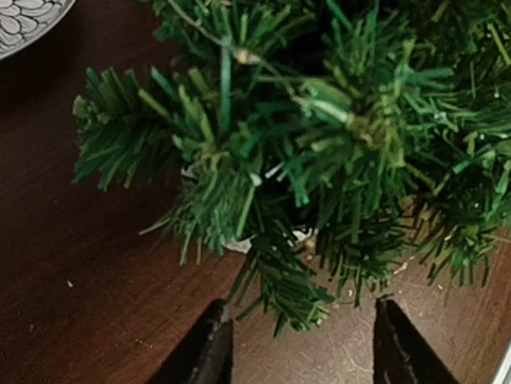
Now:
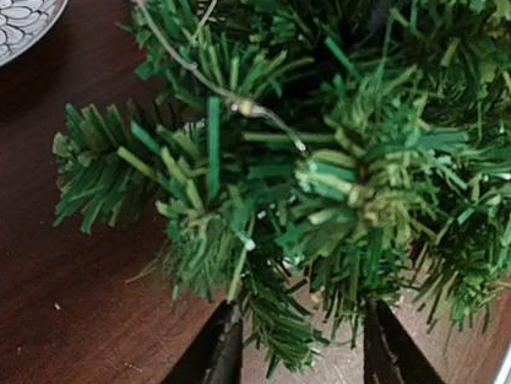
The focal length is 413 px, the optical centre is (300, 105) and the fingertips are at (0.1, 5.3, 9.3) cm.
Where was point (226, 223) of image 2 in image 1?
[235, 159]
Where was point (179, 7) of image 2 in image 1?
out of view
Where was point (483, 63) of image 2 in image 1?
[471, 21]
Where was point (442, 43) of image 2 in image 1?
[435, 7]
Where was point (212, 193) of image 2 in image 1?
[223, 127]
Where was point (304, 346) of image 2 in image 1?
[310, 303]
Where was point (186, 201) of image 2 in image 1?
[200, 136]
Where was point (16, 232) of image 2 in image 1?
[30, 212]
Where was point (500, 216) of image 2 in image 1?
[496, 172]
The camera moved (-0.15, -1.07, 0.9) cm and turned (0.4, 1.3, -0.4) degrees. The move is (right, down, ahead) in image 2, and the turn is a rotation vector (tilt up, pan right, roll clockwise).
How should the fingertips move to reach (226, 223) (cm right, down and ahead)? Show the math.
Same point in image 1: (235, 159)
Lens distortion: small
Without the rotation = (235, 159) rotated by (-0.4, -1.3, 0.4) degrees = (225, 162)
Disparity in y = 162 - 223 = -61 px
Pixels from centre = 162 - 105 = 57 px
Depth = (focal length * move down - pixels from centre * move ahead) / disparity = (413 * (-1.07) - 57 * 0.9) / (-61) = (-441.91 - 51.3) / (-61) = -493.21 / (-61) = 8.1 cm
Right of the camera = (x - centre x) * depth / focal length = (226 - 300) * 8.1 / 413 = -1.5 cm
Down from the camera = (y - centre y) * depth / focal length = (223 - 105) * 8.1 / 413 = 2.3 cm
From the fingertips = (right, down, depth) - fingertips = (-1.5, 2.3, 8.1) - (0.1, 5.3, 9.3) = (-1.6, -3.0, -1.2) cm
Would the fingertips close on that exact spot? no
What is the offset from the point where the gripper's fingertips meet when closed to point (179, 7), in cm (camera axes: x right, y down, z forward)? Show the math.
Same point in image 1: out of view, so can't triangulate
Depth by eye: about 10.5 cm
Right of the camera: about -3.2 cm
Down from the camera: about -2.6 cm
From the fingertips = (right, down, depth) - fingertips = (-3.2, -2.6, 10.5) - (0.1, 5.3, 9.3) = (-3.3, -7.9, 1.2) cm
Would the fingertips close on that exact spot? no
